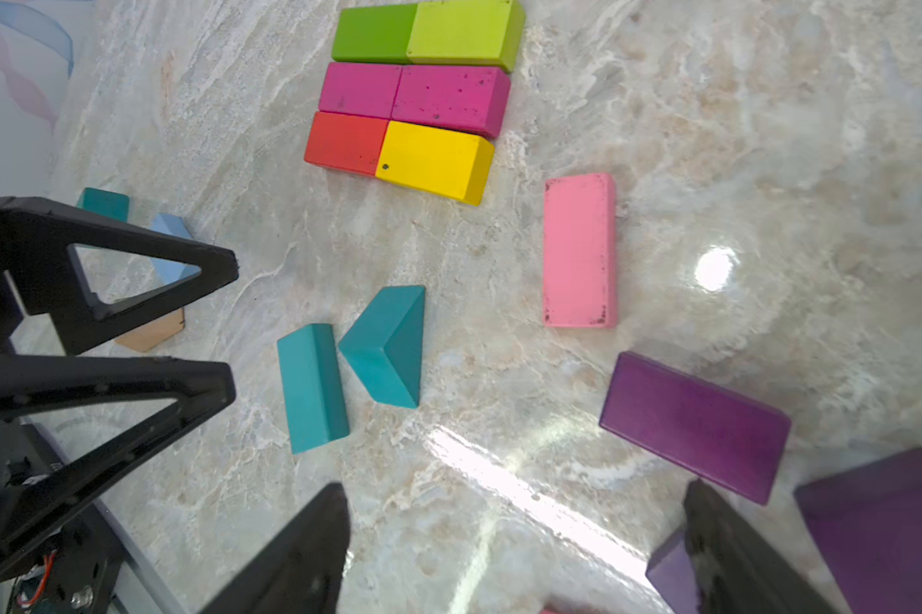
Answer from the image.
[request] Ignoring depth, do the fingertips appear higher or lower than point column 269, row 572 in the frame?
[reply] higher
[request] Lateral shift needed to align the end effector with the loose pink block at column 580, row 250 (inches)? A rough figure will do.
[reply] right by 1
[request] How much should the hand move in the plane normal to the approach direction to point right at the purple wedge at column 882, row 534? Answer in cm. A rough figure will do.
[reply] right by 10 and down by 3
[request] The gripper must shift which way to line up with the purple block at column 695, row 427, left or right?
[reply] right
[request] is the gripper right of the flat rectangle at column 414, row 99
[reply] yes
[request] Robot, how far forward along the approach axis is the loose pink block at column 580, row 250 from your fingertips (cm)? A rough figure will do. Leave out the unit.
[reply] 10
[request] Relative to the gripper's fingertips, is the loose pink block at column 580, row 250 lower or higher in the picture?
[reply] higher
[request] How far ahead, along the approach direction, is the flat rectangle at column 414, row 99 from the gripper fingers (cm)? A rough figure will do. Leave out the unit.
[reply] 18
